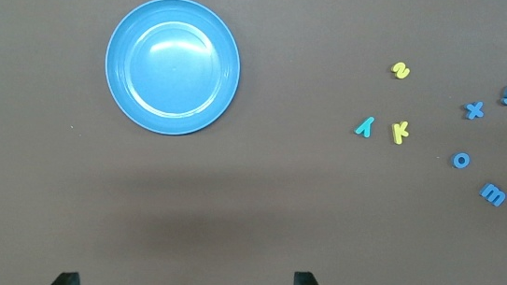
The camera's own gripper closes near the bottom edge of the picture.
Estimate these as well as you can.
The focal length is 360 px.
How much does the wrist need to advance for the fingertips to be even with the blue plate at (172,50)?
39.4 cm.
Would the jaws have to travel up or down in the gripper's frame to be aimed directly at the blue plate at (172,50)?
Up.
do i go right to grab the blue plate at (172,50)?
No.
